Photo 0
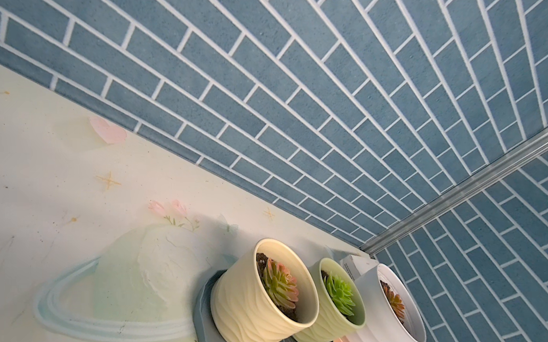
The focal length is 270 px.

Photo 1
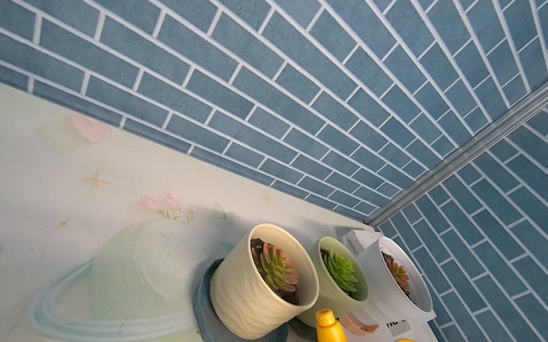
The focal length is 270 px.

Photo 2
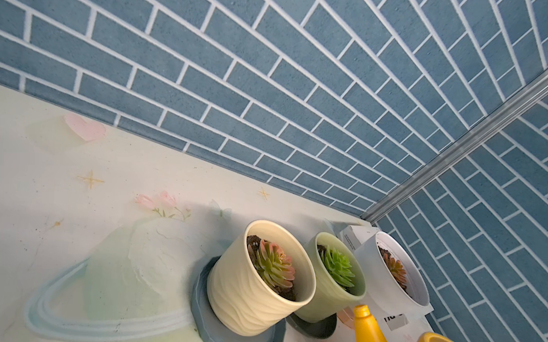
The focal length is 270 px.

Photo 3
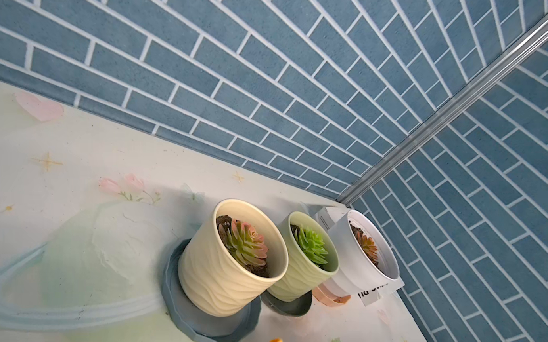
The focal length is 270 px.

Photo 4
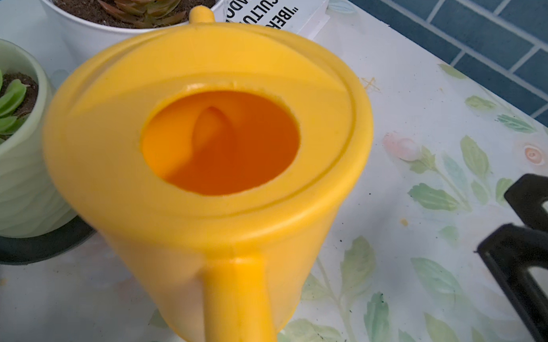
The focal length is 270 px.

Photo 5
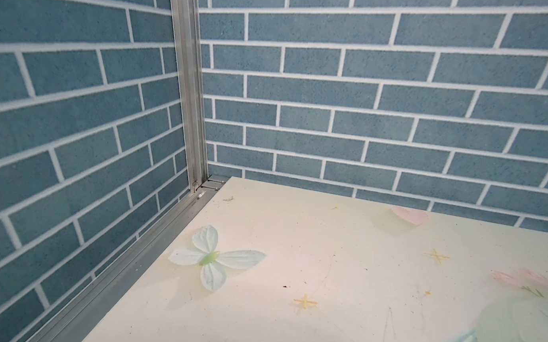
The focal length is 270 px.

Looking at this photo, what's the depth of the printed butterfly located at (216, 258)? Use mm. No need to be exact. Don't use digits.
three hundred eleven millimetres
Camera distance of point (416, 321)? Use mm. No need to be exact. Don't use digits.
two hundred sixty-two millimetres
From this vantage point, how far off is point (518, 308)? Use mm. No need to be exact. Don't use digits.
two hundred ninety-two millimetres
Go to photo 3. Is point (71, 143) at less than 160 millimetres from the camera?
no
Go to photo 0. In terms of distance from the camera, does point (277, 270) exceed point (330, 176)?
no
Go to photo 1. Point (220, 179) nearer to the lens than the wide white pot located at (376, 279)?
no
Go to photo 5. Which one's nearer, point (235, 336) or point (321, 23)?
point (235, 336)
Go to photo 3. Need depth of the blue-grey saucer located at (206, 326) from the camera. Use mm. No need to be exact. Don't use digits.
two hundred eighty-one millimetres
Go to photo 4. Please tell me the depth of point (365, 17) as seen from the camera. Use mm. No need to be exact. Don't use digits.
four hundred thirty-one millimetres
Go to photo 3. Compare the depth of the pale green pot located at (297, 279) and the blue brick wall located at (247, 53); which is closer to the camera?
the pale green pot
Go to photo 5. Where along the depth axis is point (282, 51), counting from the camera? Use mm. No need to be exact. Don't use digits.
four hundred fifty millimetres
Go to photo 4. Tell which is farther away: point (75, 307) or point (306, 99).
point (75, 307)
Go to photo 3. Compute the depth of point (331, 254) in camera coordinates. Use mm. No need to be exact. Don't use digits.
four hundred five millimetres
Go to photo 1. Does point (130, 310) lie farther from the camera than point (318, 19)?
no
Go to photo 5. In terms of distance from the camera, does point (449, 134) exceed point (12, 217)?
yes
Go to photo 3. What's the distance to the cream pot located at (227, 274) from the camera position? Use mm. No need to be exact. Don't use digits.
two hundred fifty-three millimetres
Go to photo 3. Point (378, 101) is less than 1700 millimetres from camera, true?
yes
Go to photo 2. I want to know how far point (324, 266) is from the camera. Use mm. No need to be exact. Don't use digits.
three hundred fifty-two millimetres
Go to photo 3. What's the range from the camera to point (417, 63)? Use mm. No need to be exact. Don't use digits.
six hundred forty-six millimetres
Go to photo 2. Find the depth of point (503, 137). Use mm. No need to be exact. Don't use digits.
seven hundred thirty-three millimetres
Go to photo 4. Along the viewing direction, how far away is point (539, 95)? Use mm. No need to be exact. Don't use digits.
four hundred seven millimetres
